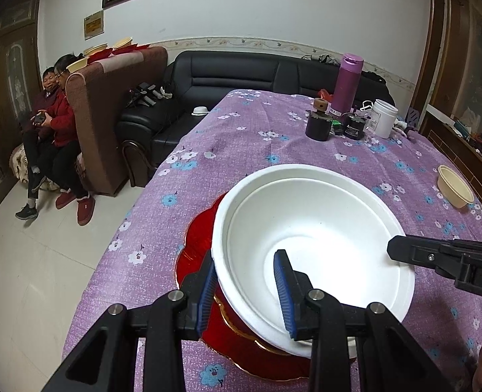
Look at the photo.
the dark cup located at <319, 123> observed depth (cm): 42.3
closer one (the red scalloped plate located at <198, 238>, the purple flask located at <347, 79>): red scalloped plate
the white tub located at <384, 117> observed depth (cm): 48.1
